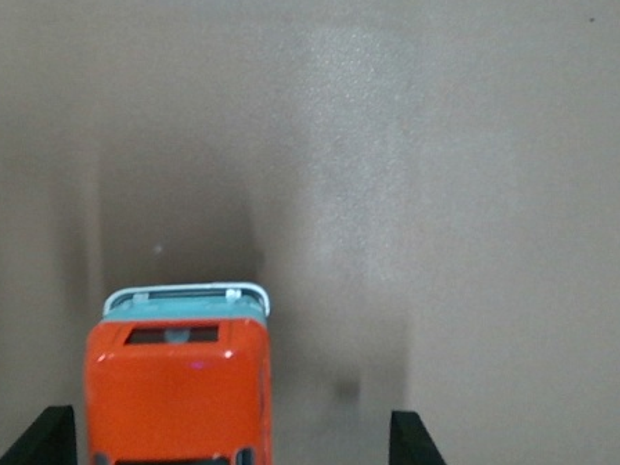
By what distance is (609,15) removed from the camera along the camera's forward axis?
0.599ft

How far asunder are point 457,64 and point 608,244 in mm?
82

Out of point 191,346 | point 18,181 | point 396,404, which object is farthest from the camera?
point 396,404

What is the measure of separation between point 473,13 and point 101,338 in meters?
0.15

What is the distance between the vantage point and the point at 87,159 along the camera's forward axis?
0.551 feet

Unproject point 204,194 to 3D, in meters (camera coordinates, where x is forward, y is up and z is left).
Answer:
(0.173, 0.012, 0.035)

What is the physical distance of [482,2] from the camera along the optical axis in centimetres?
17.7

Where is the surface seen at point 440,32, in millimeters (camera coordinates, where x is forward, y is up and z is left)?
(177, 65, -42)

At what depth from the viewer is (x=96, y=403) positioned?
12.2cm

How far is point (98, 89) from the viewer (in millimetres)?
166

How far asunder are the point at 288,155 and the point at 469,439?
119 mm

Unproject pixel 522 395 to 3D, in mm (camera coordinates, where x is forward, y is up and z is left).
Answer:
(194, -57, -75)

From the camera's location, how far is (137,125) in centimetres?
16.9

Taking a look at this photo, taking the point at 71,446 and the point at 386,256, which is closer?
the point at 71,446

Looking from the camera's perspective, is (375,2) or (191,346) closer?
(191,346)

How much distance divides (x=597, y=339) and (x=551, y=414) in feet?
0.10

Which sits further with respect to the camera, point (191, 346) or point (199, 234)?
point (199, 234)

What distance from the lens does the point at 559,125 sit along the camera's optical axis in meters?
0.18

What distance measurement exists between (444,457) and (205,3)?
0.573 ft

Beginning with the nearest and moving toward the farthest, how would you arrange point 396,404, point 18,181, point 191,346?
point 191,346 → point 18,181 → point 396,404

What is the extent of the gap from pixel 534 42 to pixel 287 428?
154mm

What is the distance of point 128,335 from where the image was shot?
0.13m

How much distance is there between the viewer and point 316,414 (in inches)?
7.33
